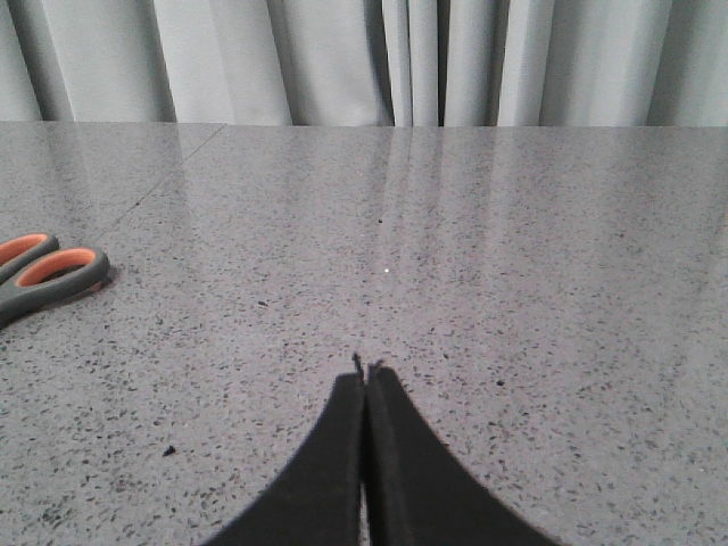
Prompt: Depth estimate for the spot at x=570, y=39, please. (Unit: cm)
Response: approximately 58.4 cm

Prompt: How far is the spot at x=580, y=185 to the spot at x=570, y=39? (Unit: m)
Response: approximately 0.231 m

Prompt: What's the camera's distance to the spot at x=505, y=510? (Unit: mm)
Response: approximately 67 mm

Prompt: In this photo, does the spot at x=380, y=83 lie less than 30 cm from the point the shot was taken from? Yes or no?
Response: no

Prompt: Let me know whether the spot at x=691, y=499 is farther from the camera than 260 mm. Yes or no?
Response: no

